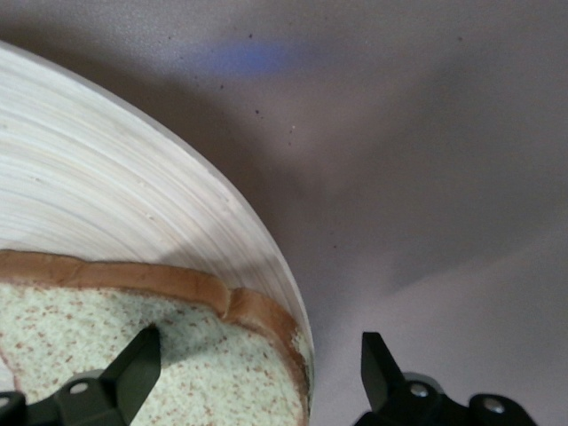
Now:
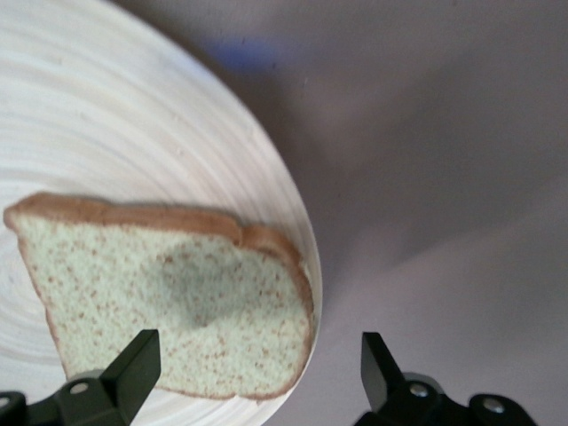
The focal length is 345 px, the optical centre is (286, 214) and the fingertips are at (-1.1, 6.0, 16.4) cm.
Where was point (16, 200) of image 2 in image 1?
out of view
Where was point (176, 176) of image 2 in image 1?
[148, 240]
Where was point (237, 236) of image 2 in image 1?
[222, 306]
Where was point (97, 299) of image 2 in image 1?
[73, 364]
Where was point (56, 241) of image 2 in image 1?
[24, 307]
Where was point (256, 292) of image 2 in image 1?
[243, 367]
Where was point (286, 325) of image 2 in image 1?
[277, 404]
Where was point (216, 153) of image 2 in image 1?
[191, 221]
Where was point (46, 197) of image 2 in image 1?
[11, 256]
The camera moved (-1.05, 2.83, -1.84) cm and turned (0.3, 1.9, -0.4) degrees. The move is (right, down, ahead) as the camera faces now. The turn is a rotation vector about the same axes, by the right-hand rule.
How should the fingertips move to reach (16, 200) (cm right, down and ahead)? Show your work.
Same point in image 1: out of view, so can't triangulate
Depth ≈ 16.7 cm
Right of the camera ≈ -13.3 cm
Down from the camera ≈ -0.7 cm
Offset = (right, down, depth) − fingertips = (-13.3, -0.7, 16.7) − (-1.1, 6.0, 16.4) = (-12.2, -6.7, 0.3) cm
Is that point where the fingertips would close? no
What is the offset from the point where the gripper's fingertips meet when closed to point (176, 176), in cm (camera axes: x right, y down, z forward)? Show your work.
Same point in image 1: (148, 240)
Lens distortion: small
Corrected for the turn = (148, 240) rotated by (-0.3, -1.9, 0.4) degrees = (134, 241)
Shift in y = 241 − 176 = 65 px
Pixels from centre = 241 − 214 = 27 px
Depth = (focal length × move down − pixels from centre × move ahead) ÷ shift = (345 × 2.83 − 27 × (-1.84)) ÷ 65 = (976.35 − (-49.68)) ÷ 65 = 1026.03 ÷ 65 = 15.8 cm
Right of the camera = (x − centre x) × depth ÷ focal length = (176 − 286) × 15.8 ÷ 345 = -5.0 cm
Down from the camera = (y − centre y) × depth ÷ focal length = (176 − 214) × 15.8 ÷ 345 = -1.7 cm
Offset = (right, down, depth) − fingertips = (-5.0, -1.7, 15.8) − (-1.1, 6.0, 16.4) = (-3.9, -7.7, -0.6) cm
Is that point where the fingertips would close? no
